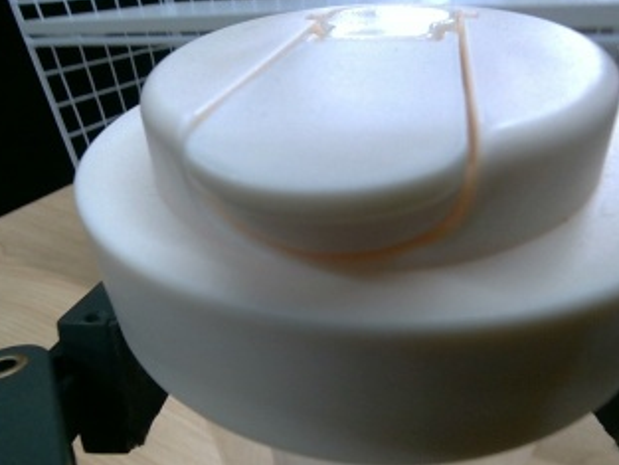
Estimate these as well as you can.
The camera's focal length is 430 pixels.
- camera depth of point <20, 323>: 0.36 metres
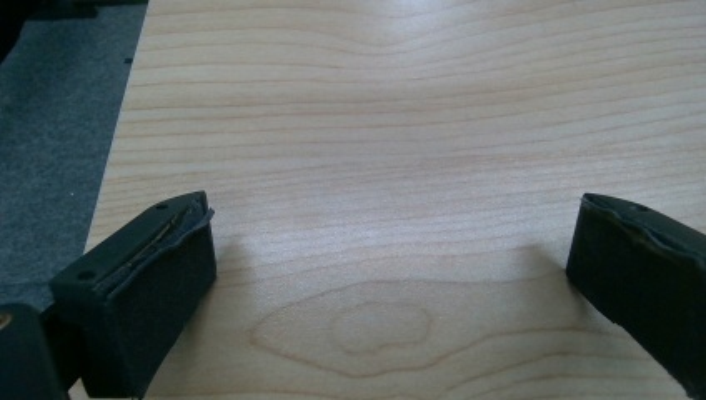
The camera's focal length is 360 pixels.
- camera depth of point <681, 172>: 0.13 metres
